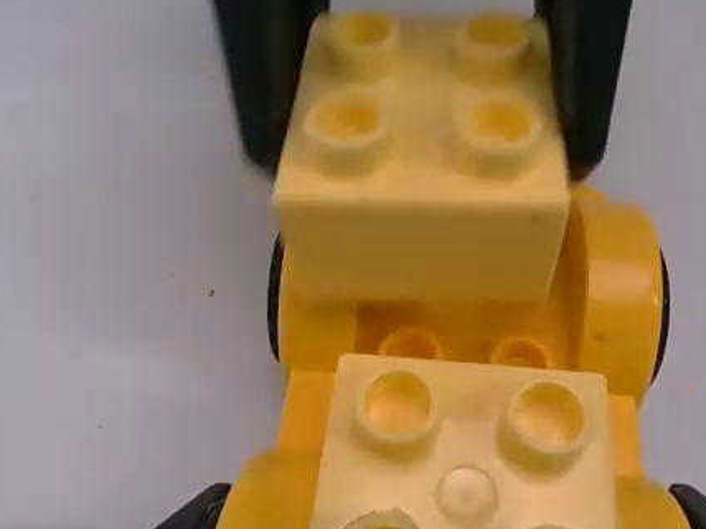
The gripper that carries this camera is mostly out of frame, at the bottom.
Query: Estimate the distance between the camera and the studded block.
Result: 0.066m, roughly.
Query: Distance between end-effector fingertips and the yellow brick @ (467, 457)?
Result: approx 0.031m
Query: Across and up/down, how far is the studded block from where the TCP is pointing?
Result: The offset is 0.002m right and 0.024m up.
